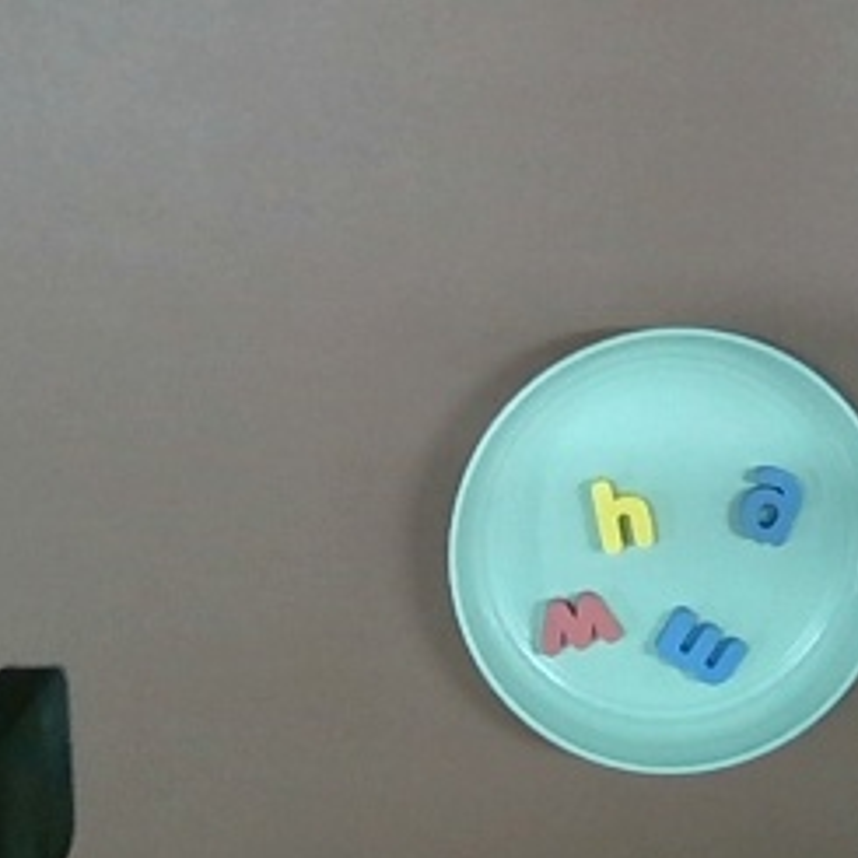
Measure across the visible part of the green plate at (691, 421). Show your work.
Real size ≈ 19.7 cm
Opposite edges: (674, 330), (674, 772)
Size in pixels = 772 − 330 = 442 px
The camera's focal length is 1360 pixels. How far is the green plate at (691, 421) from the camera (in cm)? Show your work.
Depth = focal length × real size / size in pixels = 1360 × 19.7 / 442 = 60.6 cm
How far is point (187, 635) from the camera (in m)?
0.607
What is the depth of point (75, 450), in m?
0.600
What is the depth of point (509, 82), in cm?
60.7
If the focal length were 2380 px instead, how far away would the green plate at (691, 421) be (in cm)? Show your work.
Depth = focal length × real size / size in pixels = 2380 × 19.7 / 442 = 106.1 cm
